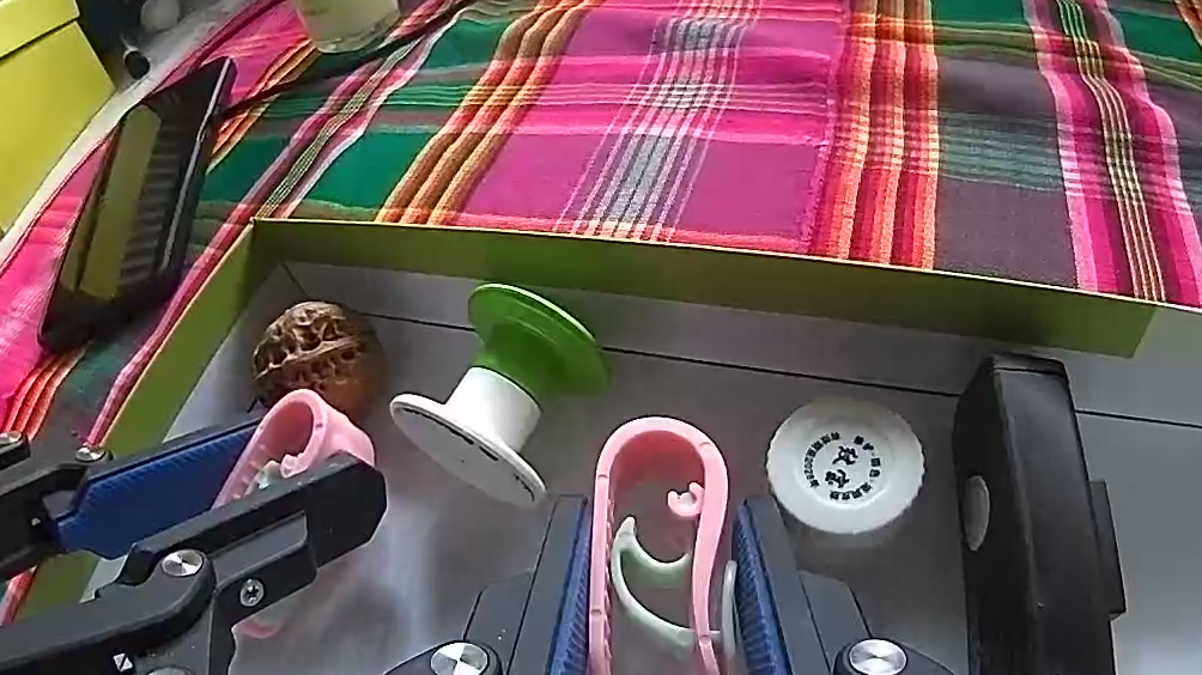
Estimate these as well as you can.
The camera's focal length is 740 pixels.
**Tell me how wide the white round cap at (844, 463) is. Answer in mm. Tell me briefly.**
27 mm

